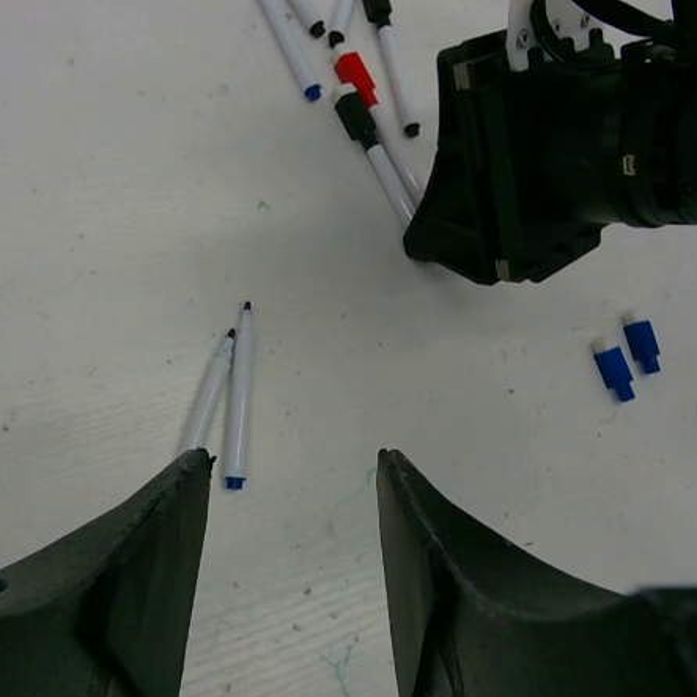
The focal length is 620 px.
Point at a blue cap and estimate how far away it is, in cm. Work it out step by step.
Position in the image: (611, 361)
Edge pixels: (606, 349), (626, 401)
Size in pixels = √((626 − 606)² + (401 − 349)²) = 56 px
Real size ≈ 3.4 cm
Depth = focal length × real size ÷ size in pixels = 620 × 3.4 ÷ 56 = 37.6 cm
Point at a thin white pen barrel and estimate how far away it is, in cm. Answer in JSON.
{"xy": [386, 33], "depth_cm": 36.9}
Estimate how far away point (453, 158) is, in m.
0.271
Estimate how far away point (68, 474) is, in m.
0.247
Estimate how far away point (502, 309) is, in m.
0.359
